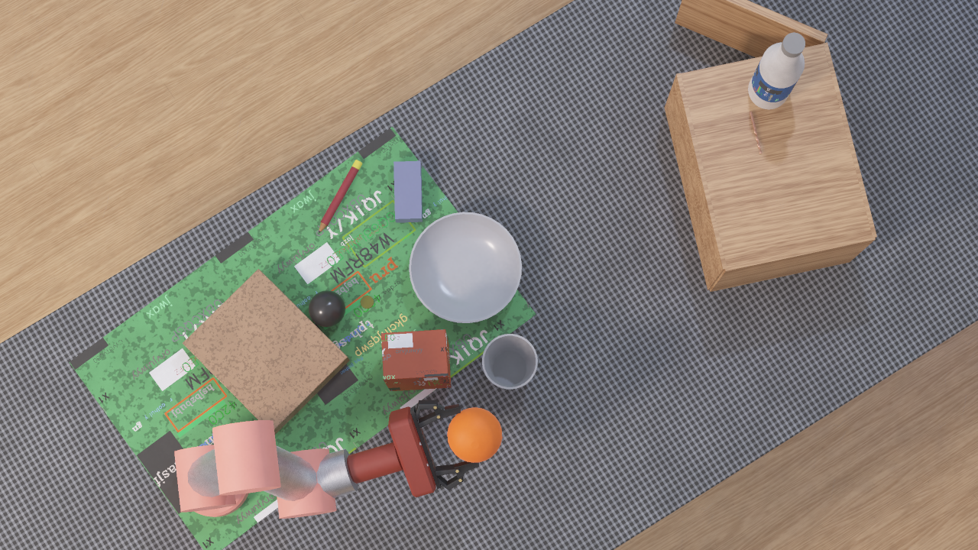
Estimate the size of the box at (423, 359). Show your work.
True span ≈ 9.6 cm
Endpoints: (383, 362), (448, 358)
Apparent span = √((448 − 383)² + (362 − 358)²) = 65 px
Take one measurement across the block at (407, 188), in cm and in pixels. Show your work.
True span ≈ 9.5 cm
Endpoints: (407, 161), (408, 221)
Apparent span = √((408 − 407)² + (221 − 161)²) = 60 px
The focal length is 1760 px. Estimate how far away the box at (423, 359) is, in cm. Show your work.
Distance from the camera = focal length × true span / apparent span = 1760 × 9.6 / 65 = 259.9 cm
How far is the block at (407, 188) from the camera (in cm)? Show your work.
Distance from the camera = focal length × true span / apparent span = 1760 × 9.5 / 60 = 278.7 cm
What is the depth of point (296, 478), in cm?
241.3
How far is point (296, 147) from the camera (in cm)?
367.5
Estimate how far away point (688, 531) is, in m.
3.537
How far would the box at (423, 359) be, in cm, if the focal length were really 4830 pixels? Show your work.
Distance from the camera = focal length × true span / apparent span = 4830 × 9.6 / 65 = 713.4 cm
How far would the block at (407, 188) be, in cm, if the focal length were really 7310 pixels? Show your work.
Distance from the camera = focal length × true span / apparent span = 7310 × 9.5 / 60 = 1157.4 cm
